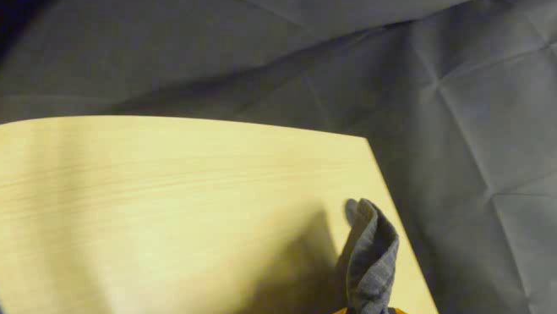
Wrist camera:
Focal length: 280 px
From the viewpoint of this photo, the spot at (532,207) is 0.37 meters away.
distance from the spot at (412,173) to the spot at (532,207) is roughly 0.31 meters
Measured from the camera, the spot at (522,228) is 0.37 meters away.
